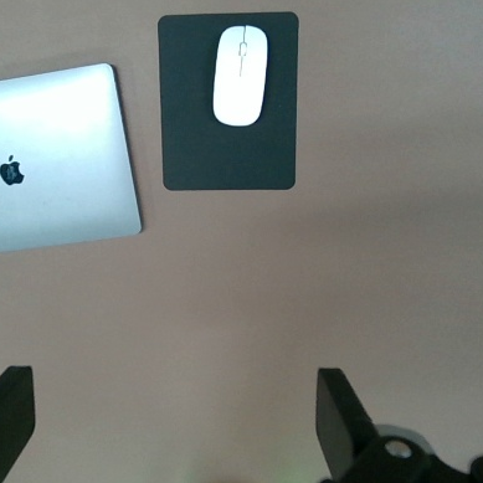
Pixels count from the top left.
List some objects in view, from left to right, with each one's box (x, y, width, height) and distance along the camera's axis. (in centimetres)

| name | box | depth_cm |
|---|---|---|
| black mouse pad | [158, 12, 140, 178] | 59.4 |
| white computer mouse | [214, 26, 54, 101] | 54.8 |

